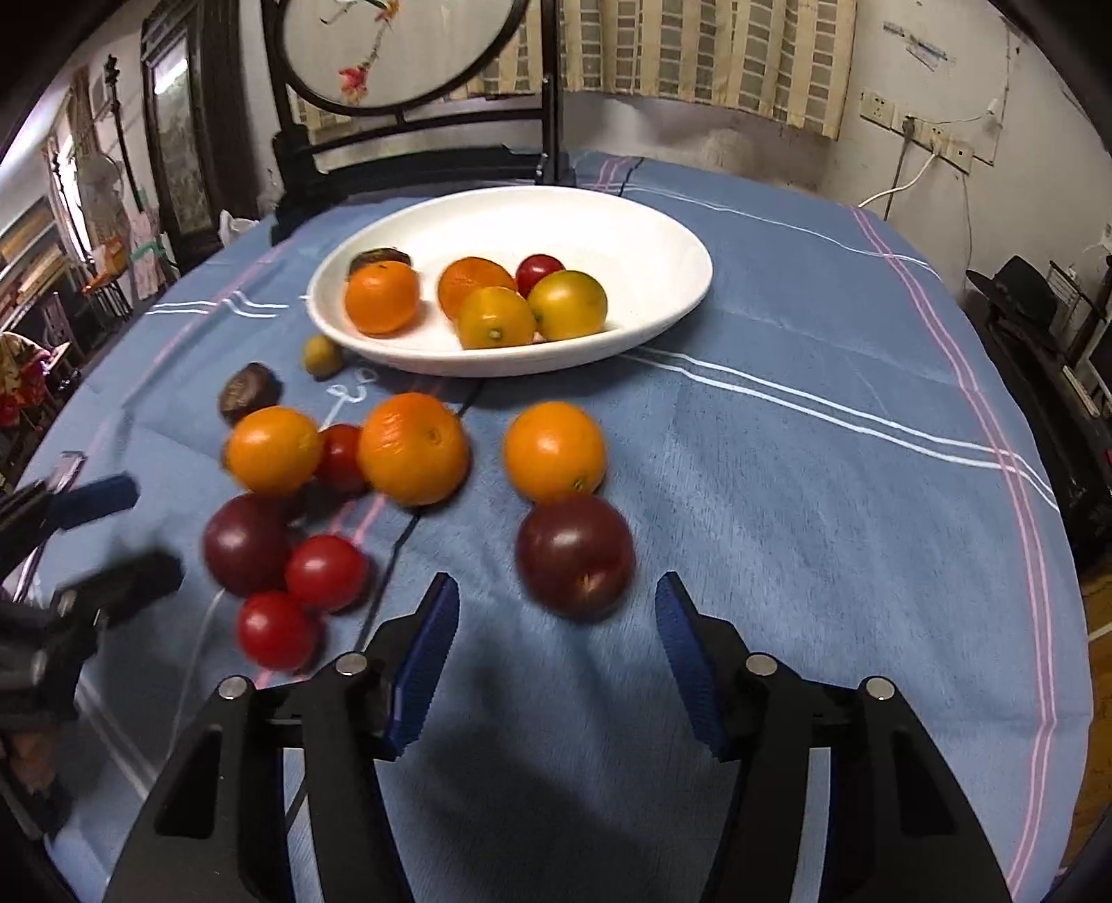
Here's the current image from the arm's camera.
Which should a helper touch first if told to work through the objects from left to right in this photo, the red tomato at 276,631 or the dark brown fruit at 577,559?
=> the red tomato
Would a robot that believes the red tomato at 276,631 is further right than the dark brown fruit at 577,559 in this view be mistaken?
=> yes
